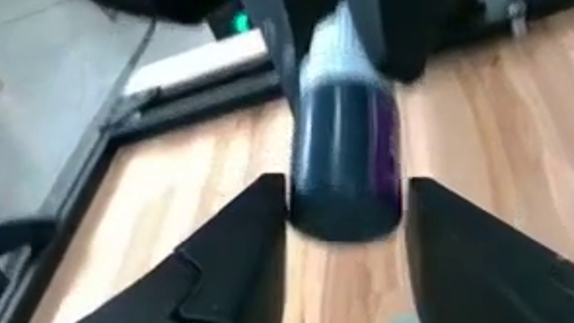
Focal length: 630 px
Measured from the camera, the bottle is ten centimetres away.
